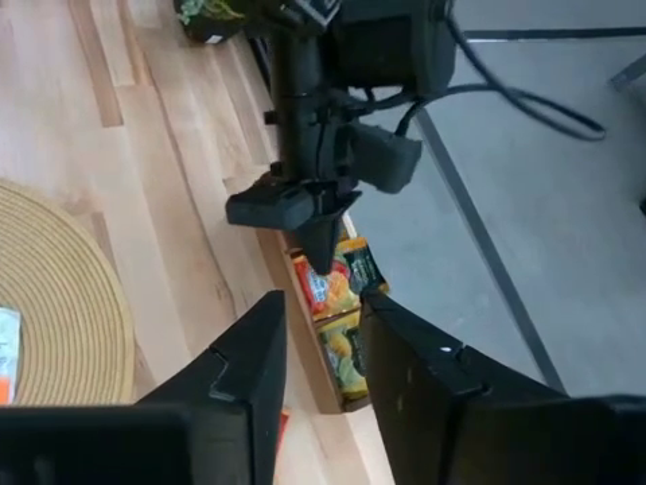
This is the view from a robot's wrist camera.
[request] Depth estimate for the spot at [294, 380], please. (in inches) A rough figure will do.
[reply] approx. 17 inches
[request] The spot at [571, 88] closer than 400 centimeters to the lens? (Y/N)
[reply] Y
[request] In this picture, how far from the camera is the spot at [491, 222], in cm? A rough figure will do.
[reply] approx. 184 centimeters
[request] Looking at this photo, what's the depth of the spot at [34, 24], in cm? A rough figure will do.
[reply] approx. 46 centimeters
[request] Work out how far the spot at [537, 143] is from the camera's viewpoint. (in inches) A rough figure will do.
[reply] approx. 84 inches
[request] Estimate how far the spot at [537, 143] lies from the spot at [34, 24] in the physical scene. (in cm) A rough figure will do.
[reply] approx. 216 centimeters
